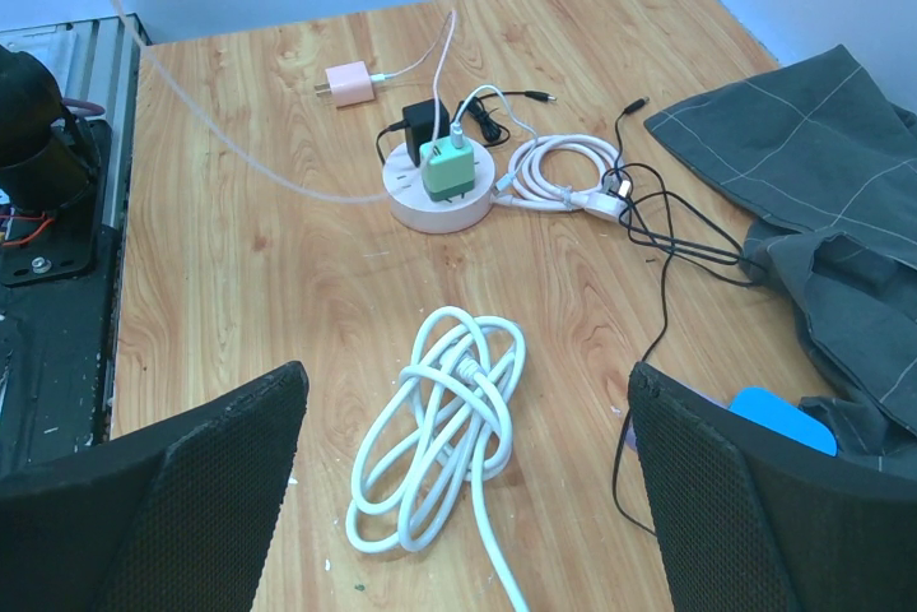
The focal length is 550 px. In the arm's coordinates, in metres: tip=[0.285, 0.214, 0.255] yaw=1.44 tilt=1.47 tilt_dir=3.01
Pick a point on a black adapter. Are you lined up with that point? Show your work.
Black adapter: at (419, 115)
Where the gripper would land if lowered vertically: (459, 546)
Gap right in the image ~ -0.046 m
Gap up in the image ~ 0.317 m
Image right, in the arm's axes = (cos(yaw), sin(yaw)) = (cos(1.44), sin(1.44)) = (0.130, 0.991)
Image up, in the arm's axes = (-sin(yaw), cos(yaw)) = (-0.991, 0.130)
Move = gap right * image right + gap up * image up = -0.046 * (0.130, 0.991) + 0.317 * (-0.991, 0.130) = (-0.320, -0.004) m
New position = tip + move = (0.285, 0.214) + (-0.320, -0.004) = (-0.035, 0.210) m
Length of the move = sqrt((-0.320)**2 + (-0.004)**2) = 0.320 m
Lined up (within 0.02 m)? 0.320 >= 0.02, so no
